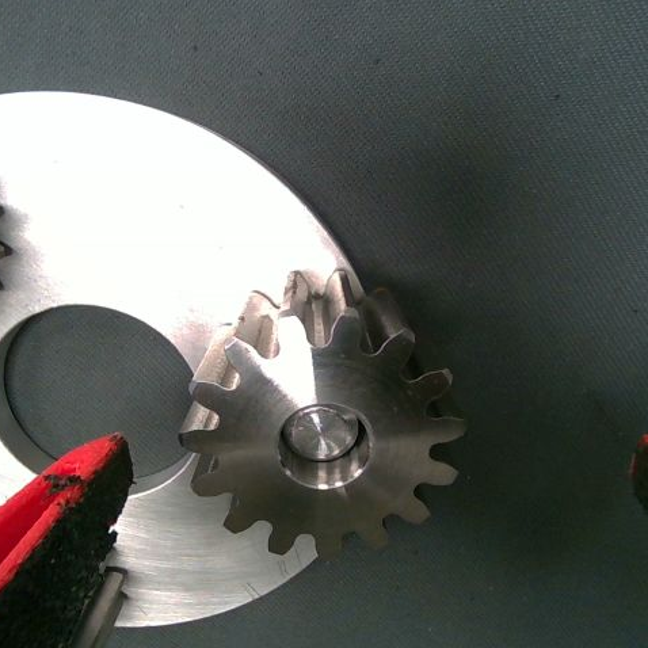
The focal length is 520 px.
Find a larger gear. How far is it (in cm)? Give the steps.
Pixel: (320, 443)
Edge pixels: (237, 324), (387, 516)
Size in pixels = √((387 − 237)² + (516 − 324)²) = 244 px
True size ≈ 4.5 cm
Distance = focal length × true size ÷ size in pixels = 520 × 4.5 ÷ 244 = 9.6 cm
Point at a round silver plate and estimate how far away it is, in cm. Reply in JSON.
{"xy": [141, 217], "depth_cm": 10.9}
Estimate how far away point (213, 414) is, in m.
0.095
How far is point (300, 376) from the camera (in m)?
0.089
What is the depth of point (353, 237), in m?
0.118
